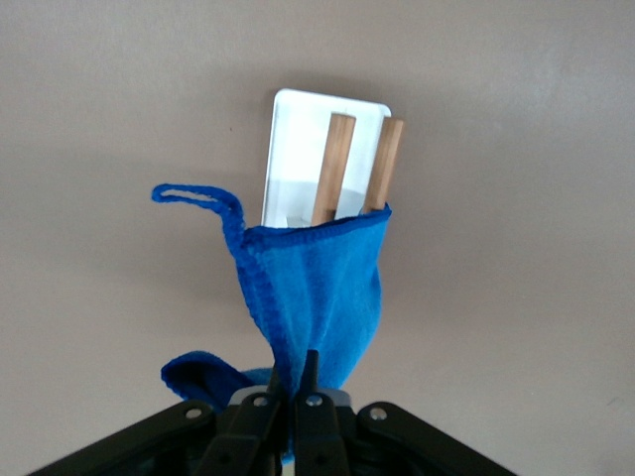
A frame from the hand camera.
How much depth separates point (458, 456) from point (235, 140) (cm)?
Approximately 25.4 centimetres.
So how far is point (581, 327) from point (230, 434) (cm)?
It's about 55.4 centimetres.
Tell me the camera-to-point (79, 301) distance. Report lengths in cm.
That's 38.8 centimetres.
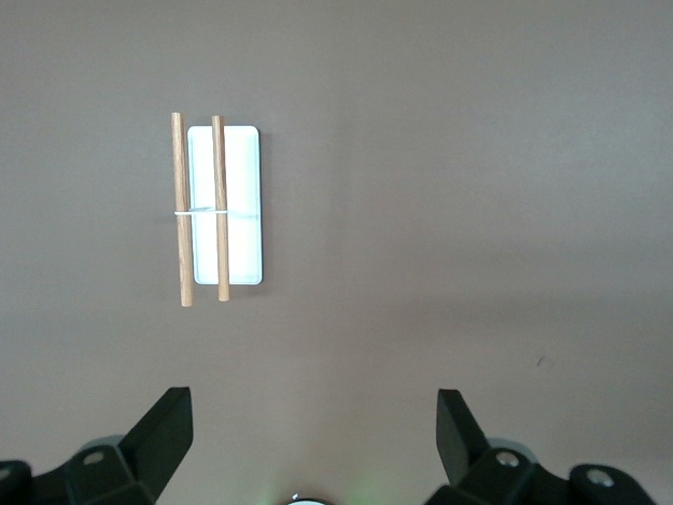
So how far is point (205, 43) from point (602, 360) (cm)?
It's about 78.5 centimetres.
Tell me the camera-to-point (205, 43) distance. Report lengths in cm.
That's 61.5 centimetres.
